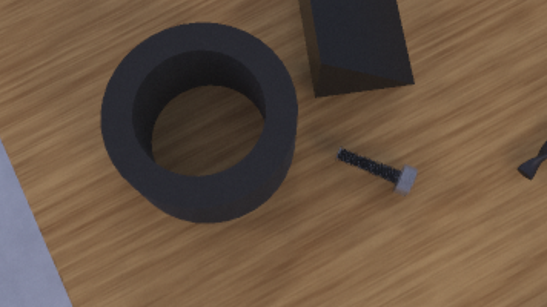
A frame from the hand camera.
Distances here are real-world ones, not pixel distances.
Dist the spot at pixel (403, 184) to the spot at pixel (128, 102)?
0.168 metres

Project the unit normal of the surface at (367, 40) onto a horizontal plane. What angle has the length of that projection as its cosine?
54°

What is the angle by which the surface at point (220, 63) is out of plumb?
0°

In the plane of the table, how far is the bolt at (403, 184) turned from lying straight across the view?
23°

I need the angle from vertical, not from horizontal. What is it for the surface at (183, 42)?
90°

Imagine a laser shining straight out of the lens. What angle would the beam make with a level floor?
72°

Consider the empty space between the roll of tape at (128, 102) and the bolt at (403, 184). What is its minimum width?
0.026 metres

